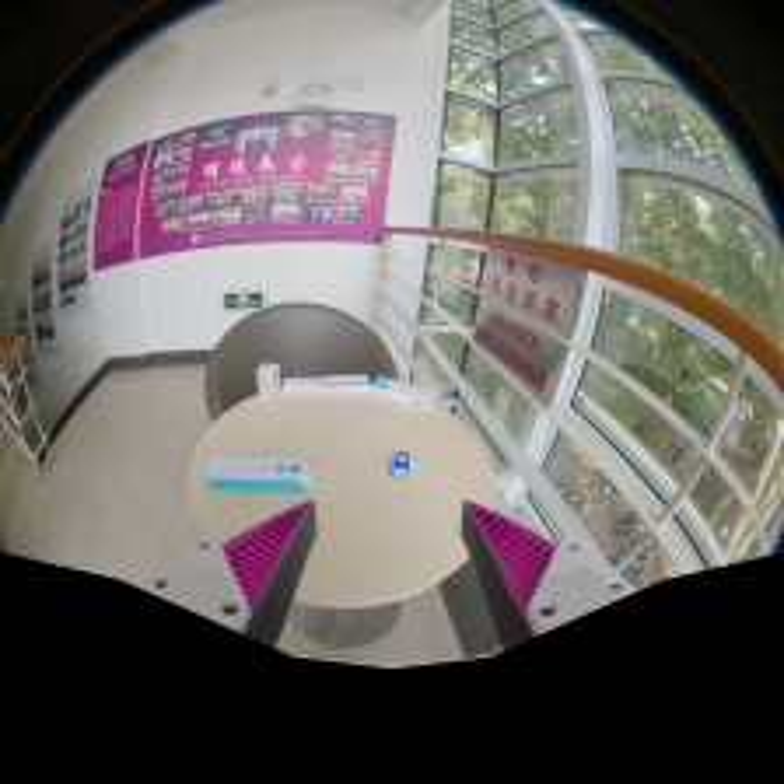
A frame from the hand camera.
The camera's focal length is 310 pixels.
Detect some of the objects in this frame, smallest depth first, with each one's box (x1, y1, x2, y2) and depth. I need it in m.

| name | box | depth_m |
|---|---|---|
| white power strip | [203, 455, 312, 494] | 0.445 |
| small blue object | [388, 452, 410, 476] | 0.534 |
| white box | [256, 364, 280, 399] | 0.685 |
| white box | [378, 382, 438, 410] | 0.760 |
| white box | [326, 374, 371, 392] | 0.773 |
| gray round chair | [206, 304, 396, 420] | 1.321 |
| purple poster board | [140, 112, 396, 259] | 1.812 |

